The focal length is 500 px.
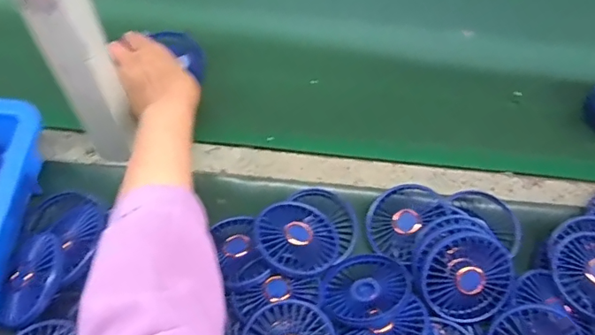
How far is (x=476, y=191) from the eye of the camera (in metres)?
0.558

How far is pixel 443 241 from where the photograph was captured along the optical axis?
478mm

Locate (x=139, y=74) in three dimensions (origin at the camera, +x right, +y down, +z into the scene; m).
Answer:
(-0.163, -0.095, 0.522)

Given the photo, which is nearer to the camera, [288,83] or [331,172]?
[331,172]

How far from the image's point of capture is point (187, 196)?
1.294ft

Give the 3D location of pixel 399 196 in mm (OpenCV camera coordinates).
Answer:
(111, 32, 549)

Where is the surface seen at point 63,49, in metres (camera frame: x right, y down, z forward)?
(-0.194, -0.098, 0.419)

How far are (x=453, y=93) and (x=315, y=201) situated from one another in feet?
0.925

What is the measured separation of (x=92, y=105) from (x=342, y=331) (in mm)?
321

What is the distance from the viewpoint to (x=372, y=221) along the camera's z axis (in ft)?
1.763

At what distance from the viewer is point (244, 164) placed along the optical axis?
1.878 ft

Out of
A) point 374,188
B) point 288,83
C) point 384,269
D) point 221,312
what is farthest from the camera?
point 288,83

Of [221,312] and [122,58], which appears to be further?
[122,58]

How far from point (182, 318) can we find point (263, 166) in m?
0.295

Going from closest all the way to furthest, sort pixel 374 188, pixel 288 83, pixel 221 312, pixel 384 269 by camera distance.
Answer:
pixel 221 312 < pixel 384 269 < pixel 374 188 < pixel 288 83

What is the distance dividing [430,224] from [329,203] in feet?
0.358

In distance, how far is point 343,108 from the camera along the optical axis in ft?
2.140

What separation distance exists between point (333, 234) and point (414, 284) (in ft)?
0.324

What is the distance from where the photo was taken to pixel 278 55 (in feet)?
2.112

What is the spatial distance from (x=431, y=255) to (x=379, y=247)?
7.0 centimetres

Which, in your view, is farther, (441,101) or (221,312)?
(441,101)

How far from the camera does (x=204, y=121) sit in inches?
23.77

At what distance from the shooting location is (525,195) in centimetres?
57.7
